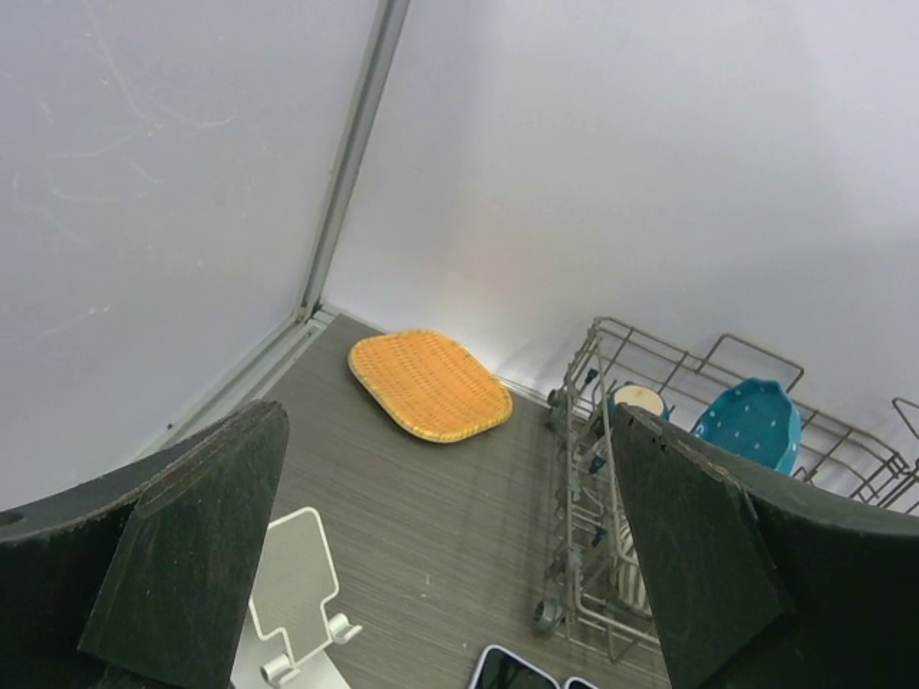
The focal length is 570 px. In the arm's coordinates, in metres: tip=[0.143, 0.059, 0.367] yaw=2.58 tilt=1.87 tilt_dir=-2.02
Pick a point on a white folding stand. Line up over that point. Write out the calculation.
White folding stand: pixel (289, 630)
Where the gripper would land: below the picture
Error right in the picture ~ -0.007 m
Error up in the picture ~ 0.096 m
Picture right, in the arm's axes = (cos(yaw), sin(yaw)) = (cos(2.58), sin(2.58)) = (-0.846, 0.533)
Picture up, in the arm's axes = (-sin(yaw), cos(yaw)) = (-0.533, -0.846)
Move = error right * picture right + error up * picture up = -0.007 * (-0.846, 0.533) + 0.096 * (-0.533, -0.846) = (-0.045, -0.085) m
Target = tip + move = (0.143, 0.059) + (-0.045, -0.085) = (0.098, -0.026) m
Distance to move = sqrt((-0.045)**2 + (-0.085)**2) = 0.096 m
Lined up before moving (within 0.02 m)? 0.096 >= 0.02, so no
